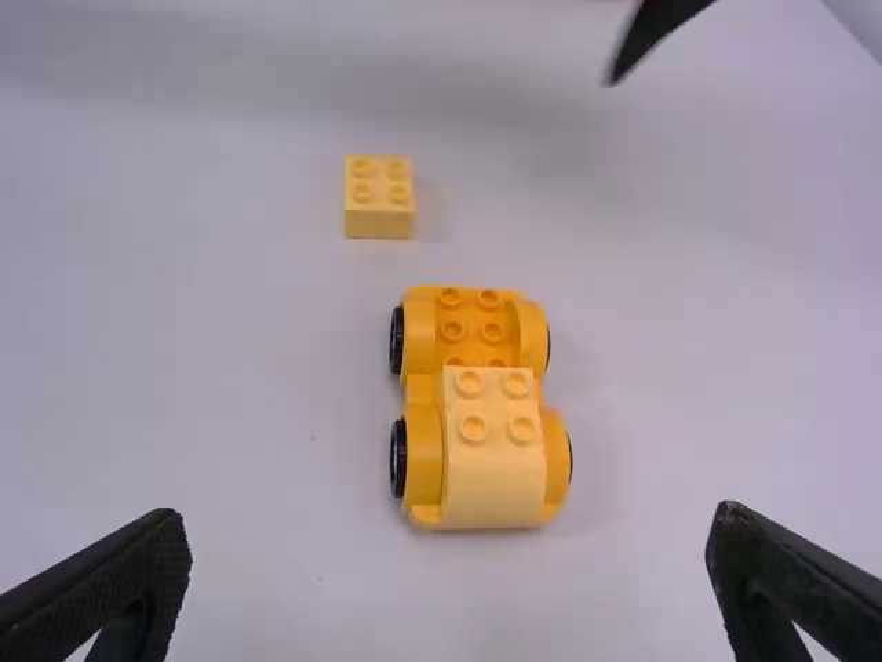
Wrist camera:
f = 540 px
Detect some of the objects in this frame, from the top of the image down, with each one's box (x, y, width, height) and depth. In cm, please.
- yellow toy brick: [345, 156, 71, 83], 24.5 cm
- yellow toy brick: [390, 285, 160, 100], 20.8 cm
- yellow toy brick: [390, 365, 182, 165], 16.7 cm

